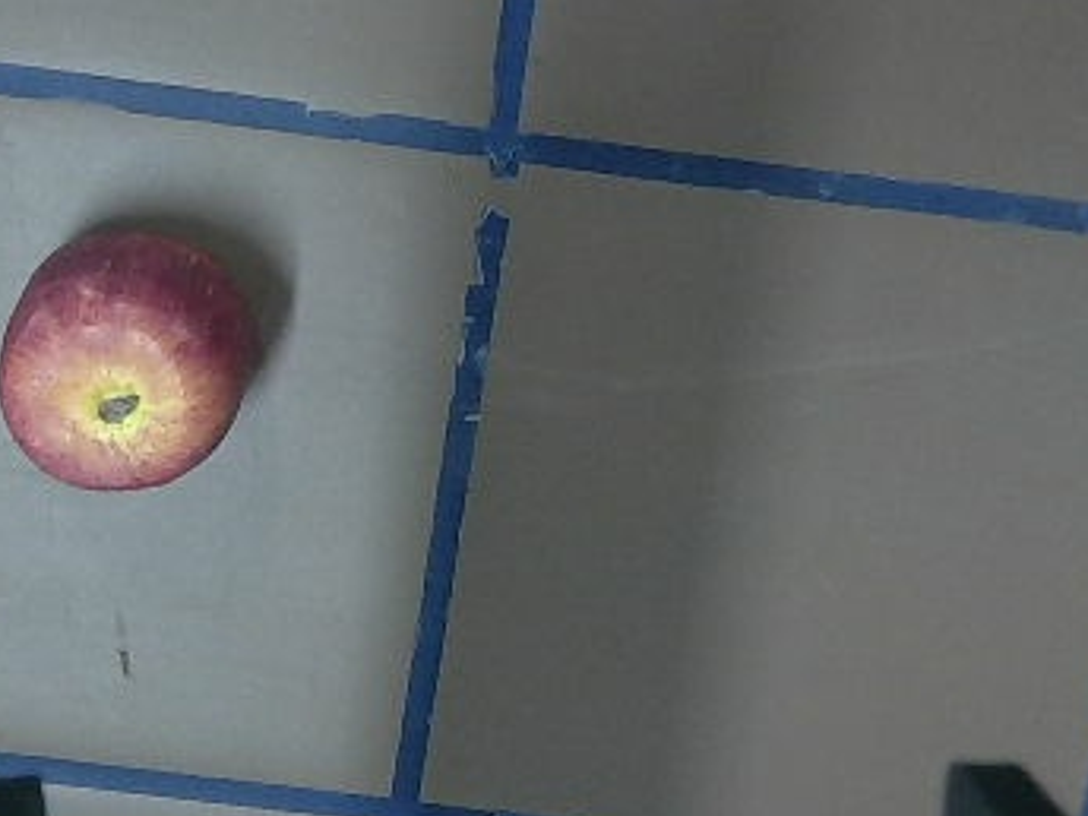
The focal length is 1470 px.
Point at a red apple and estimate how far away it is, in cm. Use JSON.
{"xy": [128, 355], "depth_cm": 41.5}
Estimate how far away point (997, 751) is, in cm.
50.9
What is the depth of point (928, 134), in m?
0.46
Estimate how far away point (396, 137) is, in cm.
46.5
